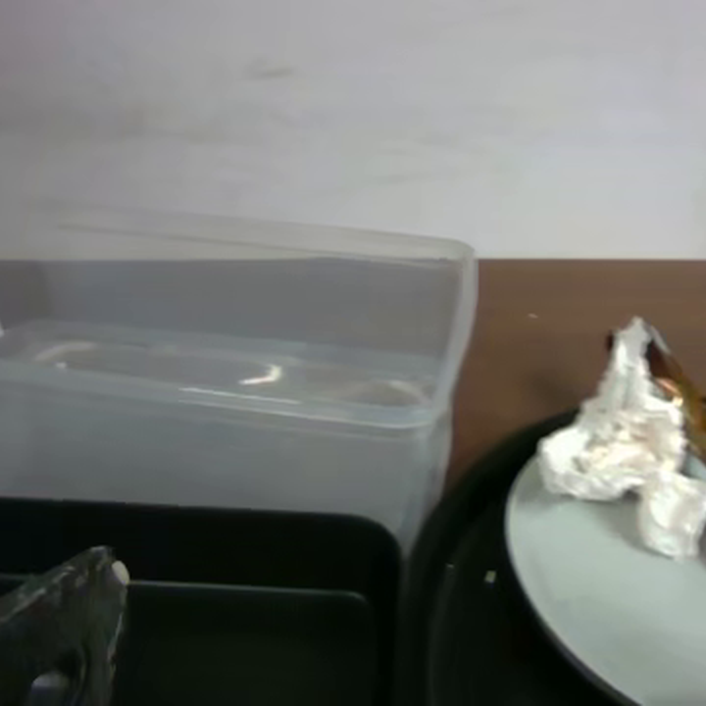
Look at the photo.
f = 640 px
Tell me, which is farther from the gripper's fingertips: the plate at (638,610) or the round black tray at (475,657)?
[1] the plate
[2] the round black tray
[1]
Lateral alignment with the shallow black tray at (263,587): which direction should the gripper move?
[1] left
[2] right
[1]
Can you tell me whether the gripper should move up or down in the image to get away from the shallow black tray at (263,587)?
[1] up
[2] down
[1]
